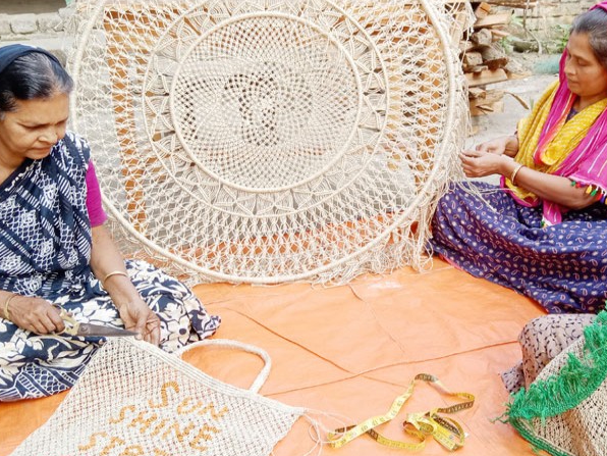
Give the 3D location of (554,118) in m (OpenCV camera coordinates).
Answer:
(0.90, -0.39, 2.42)

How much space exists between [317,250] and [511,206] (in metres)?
0.75

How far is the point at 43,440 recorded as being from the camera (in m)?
1.73

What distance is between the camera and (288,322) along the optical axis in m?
2.30

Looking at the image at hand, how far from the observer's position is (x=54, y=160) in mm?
1924

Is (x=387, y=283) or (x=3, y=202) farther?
(x=387, y=283)

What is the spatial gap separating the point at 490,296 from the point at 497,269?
0.12m

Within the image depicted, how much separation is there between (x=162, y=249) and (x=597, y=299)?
4.81ft

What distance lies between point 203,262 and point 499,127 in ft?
8.92

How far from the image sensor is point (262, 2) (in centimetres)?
232

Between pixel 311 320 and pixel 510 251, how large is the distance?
0.75 metres

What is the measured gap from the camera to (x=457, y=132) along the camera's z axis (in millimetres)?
2454

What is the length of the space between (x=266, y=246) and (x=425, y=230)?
2.00ft

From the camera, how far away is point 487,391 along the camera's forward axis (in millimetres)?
1956

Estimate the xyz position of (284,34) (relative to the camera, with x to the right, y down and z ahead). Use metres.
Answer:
(-0.06, -0.66, 2.35)

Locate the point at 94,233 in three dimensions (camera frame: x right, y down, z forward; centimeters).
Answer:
(-62, 1, 209)

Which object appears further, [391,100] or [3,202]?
[391,100]

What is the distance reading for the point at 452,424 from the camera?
1.80m

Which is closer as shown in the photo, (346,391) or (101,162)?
(346,391)

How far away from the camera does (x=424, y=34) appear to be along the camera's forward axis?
7.95 ft

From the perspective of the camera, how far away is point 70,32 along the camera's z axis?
7.58 feet
